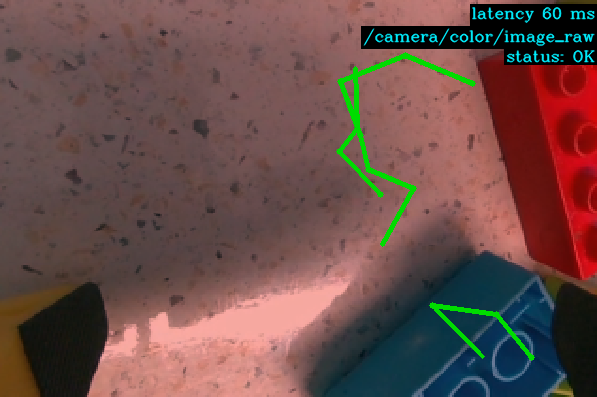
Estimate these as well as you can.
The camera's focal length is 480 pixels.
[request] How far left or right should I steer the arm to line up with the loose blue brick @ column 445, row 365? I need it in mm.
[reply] right: 26
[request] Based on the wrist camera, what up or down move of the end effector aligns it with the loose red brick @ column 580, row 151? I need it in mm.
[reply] up: 16
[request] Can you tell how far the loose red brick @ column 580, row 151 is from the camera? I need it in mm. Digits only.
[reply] 118
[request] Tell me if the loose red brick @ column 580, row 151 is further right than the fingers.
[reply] Yes.
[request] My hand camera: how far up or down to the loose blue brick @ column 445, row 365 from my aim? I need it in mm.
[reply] down: 22
